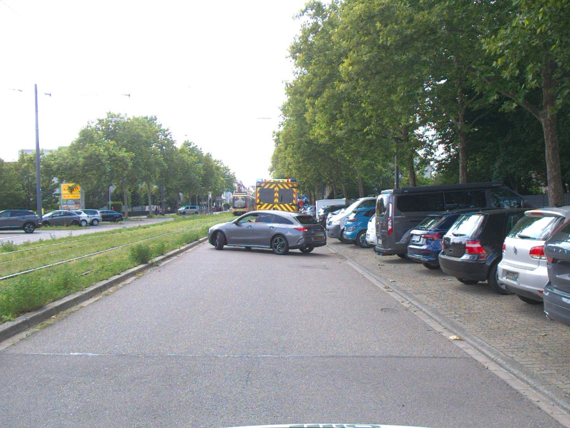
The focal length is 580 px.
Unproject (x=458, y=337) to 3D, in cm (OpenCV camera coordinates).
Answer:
(215, 146, 704)

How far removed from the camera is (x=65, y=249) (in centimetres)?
2086

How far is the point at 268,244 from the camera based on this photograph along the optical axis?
19871mm

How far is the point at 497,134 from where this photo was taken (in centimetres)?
3226

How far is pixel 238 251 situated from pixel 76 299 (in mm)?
10868

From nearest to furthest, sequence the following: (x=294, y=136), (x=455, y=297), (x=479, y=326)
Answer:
(x=479, y=326), (x=455, y=297), (x=294, y=136)

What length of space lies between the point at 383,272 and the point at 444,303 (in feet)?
15.7

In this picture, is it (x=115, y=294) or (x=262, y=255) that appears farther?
(x=262, y=255)

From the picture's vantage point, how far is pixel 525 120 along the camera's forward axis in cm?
2668

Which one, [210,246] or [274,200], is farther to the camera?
[274,200]

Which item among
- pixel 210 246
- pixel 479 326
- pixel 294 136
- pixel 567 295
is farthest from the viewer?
pixel 294 136

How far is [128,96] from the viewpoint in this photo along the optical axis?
69.4 feet

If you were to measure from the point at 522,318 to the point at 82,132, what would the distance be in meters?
56.3

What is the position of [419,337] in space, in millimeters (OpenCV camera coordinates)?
(1670, 1460, 7091)

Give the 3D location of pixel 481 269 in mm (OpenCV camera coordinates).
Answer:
(3455, 927, 10001)

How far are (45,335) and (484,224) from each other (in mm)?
7236

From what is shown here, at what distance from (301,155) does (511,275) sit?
166ft

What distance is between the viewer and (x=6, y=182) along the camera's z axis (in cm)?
5446

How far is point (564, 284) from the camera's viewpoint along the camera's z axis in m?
5.77

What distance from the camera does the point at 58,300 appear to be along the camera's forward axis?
350 inches

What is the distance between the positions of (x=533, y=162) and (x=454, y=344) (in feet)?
94.7

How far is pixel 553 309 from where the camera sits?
5.90 m

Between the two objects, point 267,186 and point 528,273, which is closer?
point 528,273
